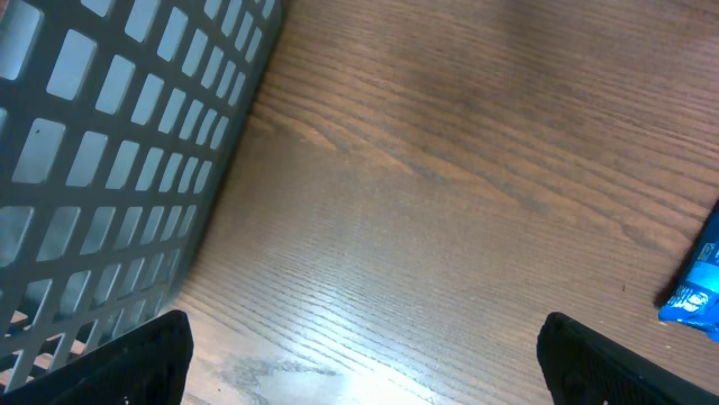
Question: Which direction, left or right, aligns the end effector with the blue packet seen at (690, 308)?
Answer: right

Question: Along the approach vector, what's the offset from the TCP to the blue packet seen at (690, 308)?
Answer: 13.4 cm

